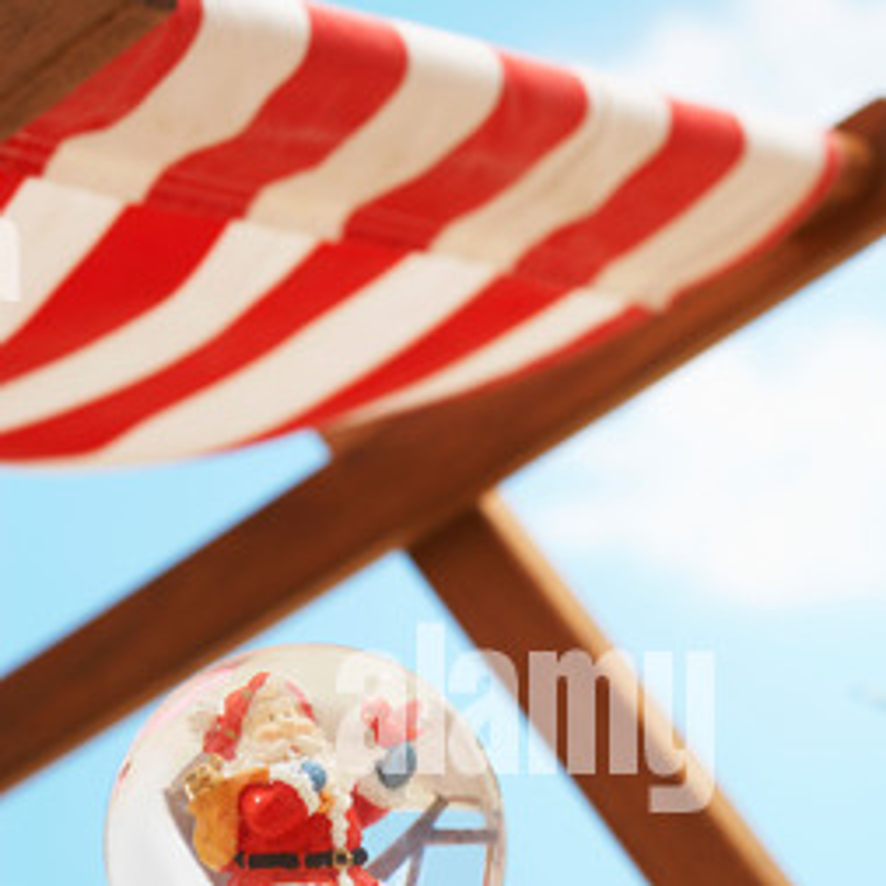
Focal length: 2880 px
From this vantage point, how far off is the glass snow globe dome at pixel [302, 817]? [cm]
approximately 43.4 cm
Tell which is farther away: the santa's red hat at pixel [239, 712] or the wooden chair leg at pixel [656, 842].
the wooden chair leg
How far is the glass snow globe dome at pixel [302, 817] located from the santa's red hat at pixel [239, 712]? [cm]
approximately 2.4 cm
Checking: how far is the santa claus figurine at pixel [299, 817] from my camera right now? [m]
approximately 0.434 m
